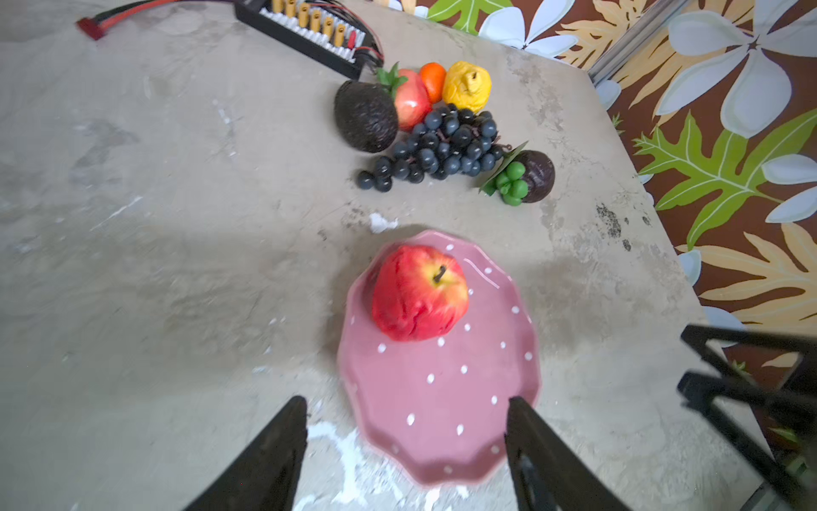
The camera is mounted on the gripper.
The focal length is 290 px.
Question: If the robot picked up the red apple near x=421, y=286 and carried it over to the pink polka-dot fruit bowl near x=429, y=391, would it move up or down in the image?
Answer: Down

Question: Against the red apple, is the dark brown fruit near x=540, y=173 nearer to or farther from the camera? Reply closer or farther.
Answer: Farther

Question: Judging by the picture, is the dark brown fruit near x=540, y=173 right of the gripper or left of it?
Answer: Right

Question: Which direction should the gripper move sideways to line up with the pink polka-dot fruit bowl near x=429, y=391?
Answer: Right

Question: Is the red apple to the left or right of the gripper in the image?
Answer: Right

